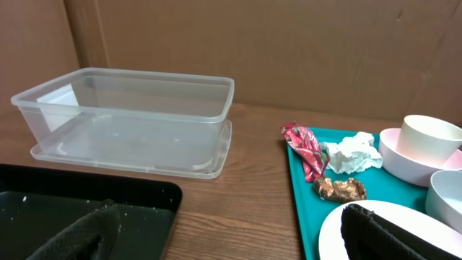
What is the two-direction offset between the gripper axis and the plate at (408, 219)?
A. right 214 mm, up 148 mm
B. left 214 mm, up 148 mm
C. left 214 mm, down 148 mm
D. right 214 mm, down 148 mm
D. right 214 mm, down 148 mm
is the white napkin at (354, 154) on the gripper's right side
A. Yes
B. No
A. Yes
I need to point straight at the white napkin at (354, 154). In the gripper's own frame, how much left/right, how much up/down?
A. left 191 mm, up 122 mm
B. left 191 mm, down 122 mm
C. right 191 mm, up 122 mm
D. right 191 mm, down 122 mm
D. right 191 mm, down 122 mm
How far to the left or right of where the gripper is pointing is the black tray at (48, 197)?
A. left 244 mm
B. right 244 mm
A. left 244 mm
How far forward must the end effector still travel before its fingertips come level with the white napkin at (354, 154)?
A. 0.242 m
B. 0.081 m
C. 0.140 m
A. 0.242 m
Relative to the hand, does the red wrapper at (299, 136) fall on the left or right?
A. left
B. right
B. right
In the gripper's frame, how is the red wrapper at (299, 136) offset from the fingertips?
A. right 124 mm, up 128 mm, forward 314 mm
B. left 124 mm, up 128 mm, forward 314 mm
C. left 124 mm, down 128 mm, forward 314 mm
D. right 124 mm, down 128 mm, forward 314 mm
D. right 124 mm, down 128 mm, forward 314 mm
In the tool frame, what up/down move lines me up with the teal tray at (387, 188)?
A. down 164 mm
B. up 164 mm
A. down 164 mm
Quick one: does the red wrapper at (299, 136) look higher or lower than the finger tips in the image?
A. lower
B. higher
B. higher
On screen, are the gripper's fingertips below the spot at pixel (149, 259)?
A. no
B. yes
A. no
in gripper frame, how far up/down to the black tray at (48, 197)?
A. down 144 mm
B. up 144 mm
A. down 144 mm
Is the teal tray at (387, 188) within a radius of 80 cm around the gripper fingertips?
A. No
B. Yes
B. Yes
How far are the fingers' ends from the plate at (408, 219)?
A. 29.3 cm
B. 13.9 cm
A. 29.3 cm
